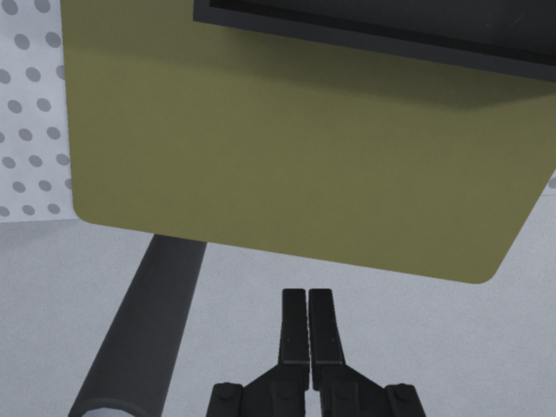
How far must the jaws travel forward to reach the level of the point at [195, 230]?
Ignoring sideways offset, the point at [195, 230] is ahead of the fingertips along the gripper's pointing direction by 16.2 cm.
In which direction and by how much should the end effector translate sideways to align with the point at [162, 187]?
Measured left/right from the fingertips, the point at [162, 187] sits 9.8 cm left.
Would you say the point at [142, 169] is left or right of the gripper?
In this image, the point at [142, 169] sits on the gripper's left.
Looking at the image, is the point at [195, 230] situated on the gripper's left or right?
With the gripper as reference, the point at [195, 230] sits to the left.
